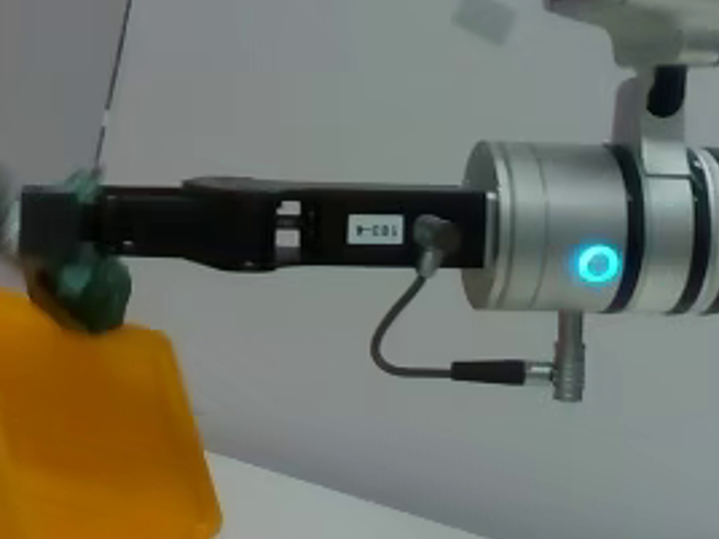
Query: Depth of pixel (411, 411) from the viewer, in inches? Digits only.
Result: 34.4
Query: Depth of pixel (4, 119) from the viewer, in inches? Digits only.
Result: 31.3
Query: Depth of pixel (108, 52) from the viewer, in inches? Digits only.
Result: 34.8
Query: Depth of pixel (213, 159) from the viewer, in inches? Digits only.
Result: 34.9
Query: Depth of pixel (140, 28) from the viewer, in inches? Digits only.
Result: 34.9
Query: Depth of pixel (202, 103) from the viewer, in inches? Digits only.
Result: 34.8
